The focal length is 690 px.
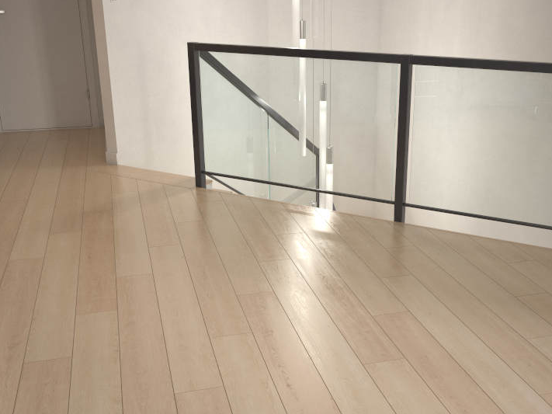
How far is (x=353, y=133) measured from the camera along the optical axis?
4234 millimetres

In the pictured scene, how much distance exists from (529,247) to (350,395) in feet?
5.97

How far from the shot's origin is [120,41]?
215 inches

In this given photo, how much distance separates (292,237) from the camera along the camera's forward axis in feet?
13.1

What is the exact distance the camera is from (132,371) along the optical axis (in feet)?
8.64

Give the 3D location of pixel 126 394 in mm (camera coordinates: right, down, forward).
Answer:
(-534, 672, 2487)

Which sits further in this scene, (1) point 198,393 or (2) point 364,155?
(2) point 364,155

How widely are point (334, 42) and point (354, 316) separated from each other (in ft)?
16.0

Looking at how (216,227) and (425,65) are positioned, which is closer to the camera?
(425,65)

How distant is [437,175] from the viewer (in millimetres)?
4014

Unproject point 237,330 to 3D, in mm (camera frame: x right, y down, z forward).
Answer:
(-164, 525, 2924)

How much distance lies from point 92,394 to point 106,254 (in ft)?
4.54

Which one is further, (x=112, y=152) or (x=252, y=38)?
(x=252, y=38)

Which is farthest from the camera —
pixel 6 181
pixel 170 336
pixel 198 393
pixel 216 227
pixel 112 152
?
pixel 112 152

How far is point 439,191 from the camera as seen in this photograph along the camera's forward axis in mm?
4037

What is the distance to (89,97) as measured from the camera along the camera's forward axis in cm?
697

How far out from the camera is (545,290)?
3234 millimetres

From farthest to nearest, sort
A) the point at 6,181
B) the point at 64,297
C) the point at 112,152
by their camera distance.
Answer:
the point at 112,152 > the point at 6,181 > the point at 64,297

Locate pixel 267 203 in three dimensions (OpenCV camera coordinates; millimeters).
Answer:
(-55, -20, 4594)

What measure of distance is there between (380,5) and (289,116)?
11.3 ft

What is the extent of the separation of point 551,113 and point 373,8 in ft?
13.5

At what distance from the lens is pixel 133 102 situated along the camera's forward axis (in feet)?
18.6

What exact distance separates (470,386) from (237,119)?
107 inches
